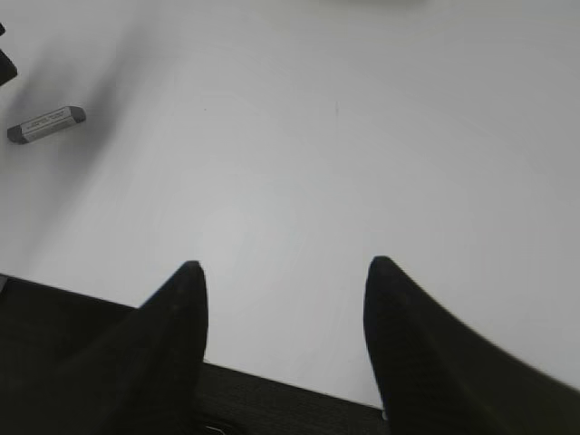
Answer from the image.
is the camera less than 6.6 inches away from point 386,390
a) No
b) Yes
b
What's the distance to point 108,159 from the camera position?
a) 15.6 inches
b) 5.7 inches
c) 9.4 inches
a
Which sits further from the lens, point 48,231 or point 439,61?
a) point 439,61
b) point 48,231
a
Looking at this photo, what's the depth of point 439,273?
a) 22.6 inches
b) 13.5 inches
b
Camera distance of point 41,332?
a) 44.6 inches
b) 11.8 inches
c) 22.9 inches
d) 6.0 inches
a
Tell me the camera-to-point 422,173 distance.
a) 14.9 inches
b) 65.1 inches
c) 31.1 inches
a
